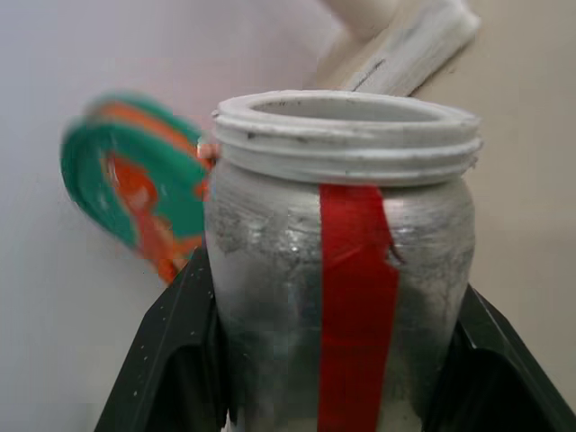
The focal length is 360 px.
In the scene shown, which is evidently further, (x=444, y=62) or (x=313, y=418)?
(x=444, y=62)

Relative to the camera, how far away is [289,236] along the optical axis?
54 millimetres

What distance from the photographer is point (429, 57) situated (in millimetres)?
241

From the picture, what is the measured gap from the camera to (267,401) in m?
0.062

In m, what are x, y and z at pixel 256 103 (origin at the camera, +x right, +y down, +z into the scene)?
(-0.007, -0.024, 0.075)

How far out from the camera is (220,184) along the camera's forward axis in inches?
2.46

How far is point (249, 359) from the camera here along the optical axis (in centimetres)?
6.1

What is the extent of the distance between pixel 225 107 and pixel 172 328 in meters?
0.040

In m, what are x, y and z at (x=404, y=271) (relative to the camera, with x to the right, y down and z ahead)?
(0.018, 0.008, 0.054)

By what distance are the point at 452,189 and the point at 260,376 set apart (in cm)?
4.6

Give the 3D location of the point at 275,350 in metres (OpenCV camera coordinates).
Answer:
(-0.002, 0.022, 0.058)

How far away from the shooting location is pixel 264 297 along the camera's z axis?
5.6 centimetres

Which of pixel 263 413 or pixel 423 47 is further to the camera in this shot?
pixel 423 47

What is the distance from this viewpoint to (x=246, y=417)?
0.066m

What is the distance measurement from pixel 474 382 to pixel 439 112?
0.051m

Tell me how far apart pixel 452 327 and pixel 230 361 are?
0.040 meters

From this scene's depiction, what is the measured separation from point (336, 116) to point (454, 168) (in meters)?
0.032

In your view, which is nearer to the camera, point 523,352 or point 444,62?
point 523,352

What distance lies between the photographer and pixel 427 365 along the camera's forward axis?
0.061m

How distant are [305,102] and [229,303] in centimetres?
4.7

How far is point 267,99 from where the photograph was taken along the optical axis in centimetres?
7.7
